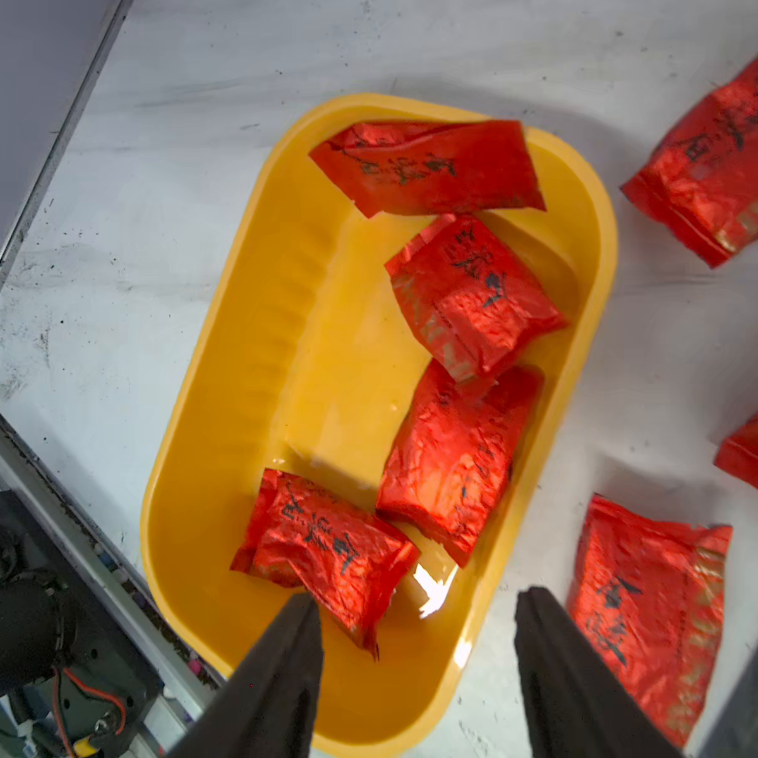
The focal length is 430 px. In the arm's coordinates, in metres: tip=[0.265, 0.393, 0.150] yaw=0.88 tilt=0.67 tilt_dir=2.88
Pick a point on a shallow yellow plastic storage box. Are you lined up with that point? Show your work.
Shallow yellow plastic storage box: pixel (275, 328)
Spot straight below the gripper: (489, 520)
Gap right in the picture ≈ -0.116 m
Gap up in the picture ≈ 0.091 m
Picture right, in the arm's axes = (cos(yaw), sin(yaw)) = (cos(0.88), sin(0.88)) = (0.637, 0.771)
Picture up, in the arm's axes = (-sin(yaw), cos(yaw)) = (-0.771, 0.637)
Move = gap right · picture right + gap up · picture up = -0.116 · (0.637, 0.771) + 0.091 · (-0.771, 0.637) = (-0.144, -0.031) m
New position = tip + move = (0.265, 0.393) + (-0.144, -0.031) = (0.121, 0.362) m
Distance to move = √((-0.144)² + (-0.031)²) = 0.147 m
Lined up (within 0.02 m)? 0.147 ≥ 0.02, so no
